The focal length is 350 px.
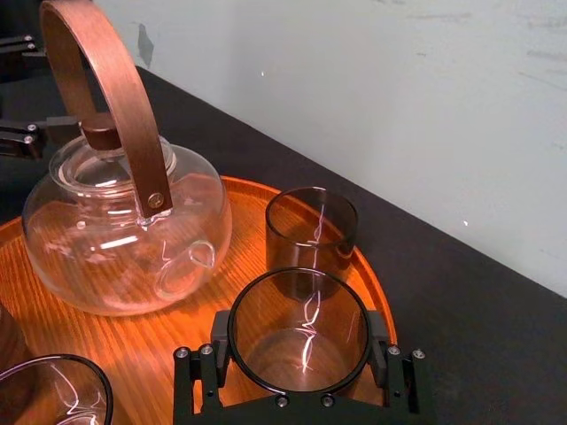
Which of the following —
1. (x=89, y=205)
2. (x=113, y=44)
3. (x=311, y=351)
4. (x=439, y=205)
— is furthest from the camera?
(x=439, y=205)

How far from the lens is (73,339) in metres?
0.233

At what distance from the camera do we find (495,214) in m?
0.306

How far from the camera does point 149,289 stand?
0.729 feet

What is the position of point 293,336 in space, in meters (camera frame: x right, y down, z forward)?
(0.005, 0.067, 0.196)

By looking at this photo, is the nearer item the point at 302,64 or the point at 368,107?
the point at 368,107

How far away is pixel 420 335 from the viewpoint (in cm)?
25.0

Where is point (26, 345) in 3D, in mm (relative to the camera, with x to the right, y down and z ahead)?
(-159, 79, 212)

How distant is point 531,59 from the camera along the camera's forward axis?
0.243 m

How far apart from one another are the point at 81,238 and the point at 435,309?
0.831 ft

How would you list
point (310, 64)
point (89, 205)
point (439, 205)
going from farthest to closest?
point (310, 64)
point (439, 205)
point (89, 205)

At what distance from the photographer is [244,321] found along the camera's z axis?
17.9cm

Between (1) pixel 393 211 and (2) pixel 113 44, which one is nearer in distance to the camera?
(2) pixel 113 44

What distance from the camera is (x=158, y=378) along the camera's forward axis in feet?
0.707

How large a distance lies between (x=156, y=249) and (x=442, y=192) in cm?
26.4

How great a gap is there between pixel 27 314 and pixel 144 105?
0.615 ft

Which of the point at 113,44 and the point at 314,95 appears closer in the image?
the point at 113,44

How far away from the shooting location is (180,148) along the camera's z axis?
275 millimetres

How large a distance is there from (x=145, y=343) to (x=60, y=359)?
0.074 metres

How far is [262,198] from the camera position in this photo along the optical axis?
353 millimetres

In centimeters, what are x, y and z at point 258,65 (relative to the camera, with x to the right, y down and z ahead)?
(-3.5, -20.0, 45.5)

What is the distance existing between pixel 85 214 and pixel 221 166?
22.3 cm

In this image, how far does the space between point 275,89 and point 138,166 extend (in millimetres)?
312
